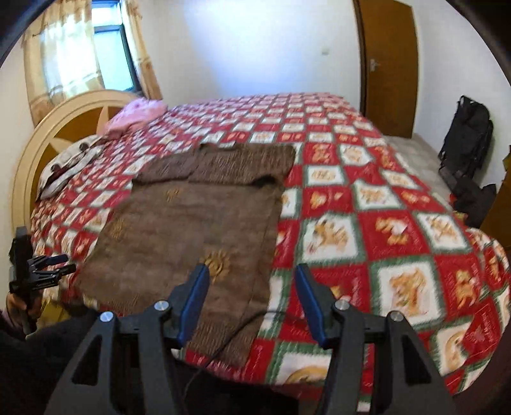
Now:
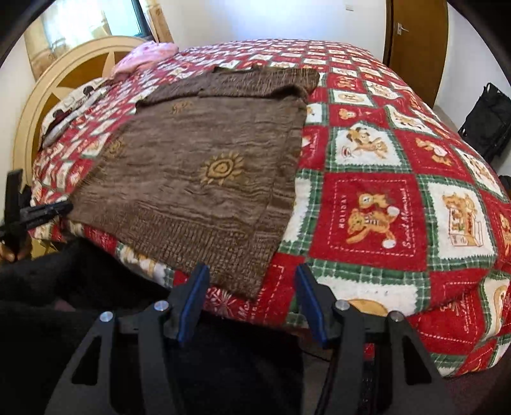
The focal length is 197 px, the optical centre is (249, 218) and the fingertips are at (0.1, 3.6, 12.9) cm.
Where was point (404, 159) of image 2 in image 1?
[361, 248]
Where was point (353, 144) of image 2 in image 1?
[319, 239]
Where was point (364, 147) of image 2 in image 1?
[328, 240]
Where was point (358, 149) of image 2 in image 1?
[322, 243]
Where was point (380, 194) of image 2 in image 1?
[336, 286]
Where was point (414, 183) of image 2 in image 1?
[365, 272]
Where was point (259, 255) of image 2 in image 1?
[245, 340]
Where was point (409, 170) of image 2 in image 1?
[363, 261]
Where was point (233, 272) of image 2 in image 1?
[228, 352]
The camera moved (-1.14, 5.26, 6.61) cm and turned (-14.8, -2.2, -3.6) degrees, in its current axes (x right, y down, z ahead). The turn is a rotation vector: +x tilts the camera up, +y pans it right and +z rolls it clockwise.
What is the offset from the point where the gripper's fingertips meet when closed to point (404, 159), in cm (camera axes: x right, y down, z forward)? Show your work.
Match in image 1: (361, 248)
Lens distortion: too large to triangulate
Depth ≈ 15.6 cm
Right of the camera ≈ 16.7 cm
Down from the camera ≈ -6.4 cm
From the fingertips = (right, down, depth) − fingertips = (16.7, -6.4, 15.6) − (0.1, 3.6, 12.9) = (16.6, -10.0, 2.7) cm
Between the fingers? no
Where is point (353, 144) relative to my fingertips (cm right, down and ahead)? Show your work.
Match in image 1: (319, 239)
Lens distortion: too large to triangulate
Depth ≈ 18.8 cm
Right of the camera ≈ 11.8 cm
Down from the camera ≈ -8.4 cm
From the fingertips = (right, down, depth) − fingertips = (11.8, -8.4, 18.8) − (0.1, 3.6, 12.9) = (11.7, -12.0, 5.9) cm
Between the fingers? no
